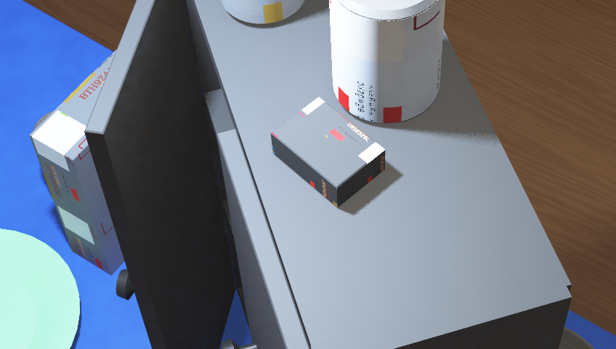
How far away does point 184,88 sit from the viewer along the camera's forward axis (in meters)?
1.023

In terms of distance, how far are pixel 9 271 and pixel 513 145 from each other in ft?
4.236

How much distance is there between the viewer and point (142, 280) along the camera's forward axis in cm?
99.3

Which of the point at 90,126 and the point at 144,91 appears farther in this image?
the point at 144,91

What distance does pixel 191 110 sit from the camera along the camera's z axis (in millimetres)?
1057

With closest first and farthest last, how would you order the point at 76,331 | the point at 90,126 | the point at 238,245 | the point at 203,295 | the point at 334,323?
1. the point at 334,323
2. the point at 90,126
3. the point at 238,245
4. the point at 203,295
5. the point at 76,331

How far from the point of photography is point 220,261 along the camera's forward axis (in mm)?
1256

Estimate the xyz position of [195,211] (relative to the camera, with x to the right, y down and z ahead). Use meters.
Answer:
(-0.104, 0.035, 1.123)

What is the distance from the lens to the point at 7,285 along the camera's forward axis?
1368 mm

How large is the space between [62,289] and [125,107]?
52.4cm

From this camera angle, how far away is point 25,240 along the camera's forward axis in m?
1.384

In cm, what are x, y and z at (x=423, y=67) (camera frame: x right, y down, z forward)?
(7.5, -6.9, 78.8)

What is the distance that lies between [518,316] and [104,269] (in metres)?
0.727

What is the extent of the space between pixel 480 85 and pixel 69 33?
1133 millimetres

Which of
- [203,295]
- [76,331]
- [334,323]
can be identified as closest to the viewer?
[334,323]

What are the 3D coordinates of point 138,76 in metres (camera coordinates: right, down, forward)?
(-0.125, -0.072, 0.894)

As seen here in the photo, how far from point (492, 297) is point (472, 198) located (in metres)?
0.075

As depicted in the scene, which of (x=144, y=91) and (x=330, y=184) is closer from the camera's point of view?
(x=330, y=184)

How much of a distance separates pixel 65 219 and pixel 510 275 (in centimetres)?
69.8

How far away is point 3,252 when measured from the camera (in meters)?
1.384

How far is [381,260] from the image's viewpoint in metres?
0.764

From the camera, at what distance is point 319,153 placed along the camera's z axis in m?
0.787
